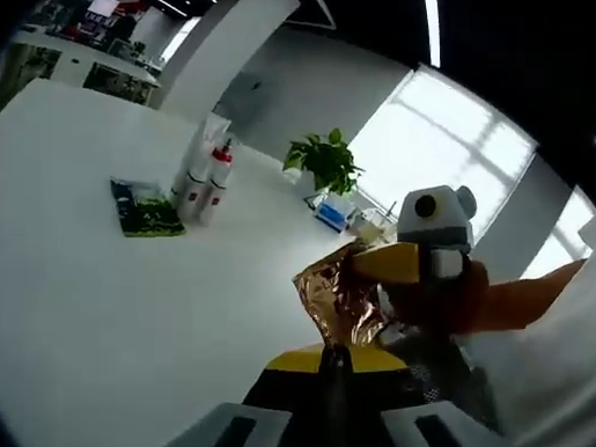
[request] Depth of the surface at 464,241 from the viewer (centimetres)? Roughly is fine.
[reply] 19 centimetres
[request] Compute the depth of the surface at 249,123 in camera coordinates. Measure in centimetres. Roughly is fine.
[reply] 298 centimetres
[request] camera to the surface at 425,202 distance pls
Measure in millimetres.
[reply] 213 millimetres
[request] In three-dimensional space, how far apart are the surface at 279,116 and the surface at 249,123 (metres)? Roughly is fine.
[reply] 0.44 metres
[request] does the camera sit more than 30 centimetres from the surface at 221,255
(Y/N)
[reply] Y
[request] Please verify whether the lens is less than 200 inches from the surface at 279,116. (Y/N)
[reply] Y
